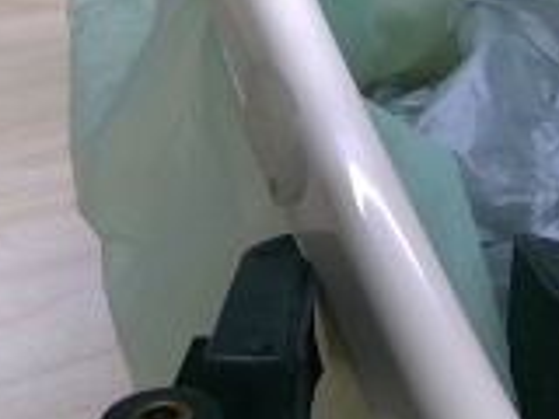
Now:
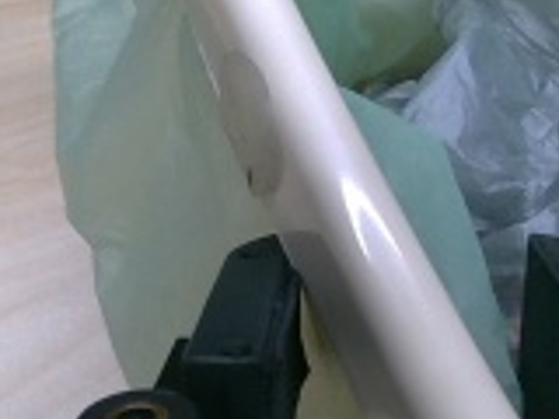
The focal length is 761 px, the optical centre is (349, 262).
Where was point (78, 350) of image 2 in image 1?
hidden
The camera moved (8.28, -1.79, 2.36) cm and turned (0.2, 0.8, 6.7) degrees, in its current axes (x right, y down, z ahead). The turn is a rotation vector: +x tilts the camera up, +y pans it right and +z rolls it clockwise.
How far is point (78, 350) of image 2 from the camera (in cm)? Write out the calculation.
In image 1: hidden, so can't triangulate
Estimated depth ~ 21.5 cm
